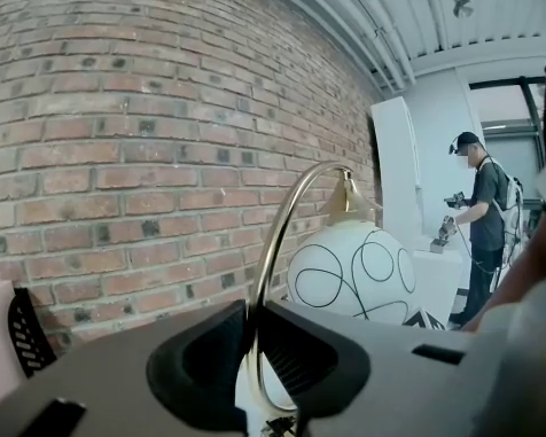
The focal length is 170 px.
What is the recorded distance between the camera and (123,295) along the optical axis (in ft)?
0.922

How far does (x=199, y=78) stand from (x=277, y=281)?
0.684 meters

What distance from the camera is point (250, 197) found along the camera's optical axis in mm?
504

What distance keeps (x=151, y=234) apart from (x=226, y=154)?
0.927 feet

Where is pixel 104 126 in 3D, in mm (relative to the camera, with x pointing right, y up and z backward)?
(-350, 200, -240)

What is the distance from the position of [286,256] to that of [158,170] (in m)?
0.485

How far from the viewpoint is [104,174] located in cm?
25.3

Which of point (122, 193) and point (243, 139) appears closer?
point (122, 193)

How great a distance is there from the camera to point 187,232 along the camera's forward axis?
0.383 m

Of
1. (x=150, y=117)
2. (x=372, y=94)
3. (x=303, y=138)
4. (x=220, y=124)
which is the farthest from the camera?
(x=372, y=94)

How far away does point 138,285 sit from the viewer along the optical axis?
0.304m

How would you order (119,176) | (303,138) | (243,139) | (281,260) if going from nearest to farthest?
(119,176)
(243,139)
(281,260)
(303,138)

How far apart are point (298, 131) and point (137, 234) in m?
0.646

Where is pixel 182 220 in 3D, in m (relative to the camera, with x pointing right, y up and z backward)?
(-0.212, -0.006, -0.375)

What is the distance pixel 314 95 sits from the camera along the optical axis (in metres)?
0.731

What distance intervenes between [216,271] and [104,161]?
378mm

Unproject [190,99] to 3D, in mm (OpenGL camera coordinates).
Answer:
(-204, 314, -365)

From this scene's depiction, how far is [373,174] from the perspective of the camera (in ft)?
4.099

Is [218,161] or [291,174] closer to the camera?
[218,161]

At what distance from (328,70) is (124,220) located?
4.094 feet

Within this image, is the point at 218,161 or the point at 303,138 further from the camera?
the point at 303,138

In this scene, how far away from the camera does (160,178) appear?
33.4 cm

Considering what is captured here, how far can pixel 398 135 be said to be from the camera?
1056 millimetres
